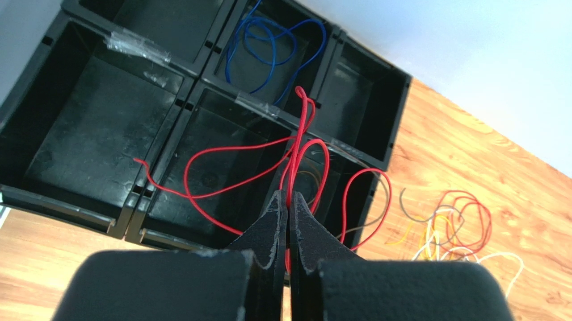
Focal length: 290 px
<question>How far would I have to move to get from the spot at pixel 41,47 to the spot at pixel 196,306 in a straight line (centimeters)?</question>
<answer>Roughly 30.4 centimeters.</answer>
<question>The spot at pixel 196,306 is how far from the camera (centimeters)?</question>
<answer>Roughly 2.9 centimeters.</answer>
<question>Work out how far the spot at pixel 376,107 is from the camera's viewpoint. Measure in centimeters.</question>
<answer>Roughly 42.5 centimeters.</answer>
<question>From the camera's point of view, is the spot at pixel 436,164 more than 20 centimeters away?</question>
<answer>Yes.</answer>
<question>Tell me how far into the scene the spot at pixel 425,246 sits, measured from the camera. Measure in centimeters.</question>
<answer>Roughly 48.9 centimeters.</answer>
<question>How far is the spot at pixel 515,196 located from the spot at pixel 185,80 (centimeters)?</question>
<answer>Roughly 65.8 centimeters.</answer>
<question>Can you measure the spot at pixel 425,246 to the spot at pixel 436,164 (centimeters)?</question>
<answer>Roughly 14.3 centimeters.</answer>
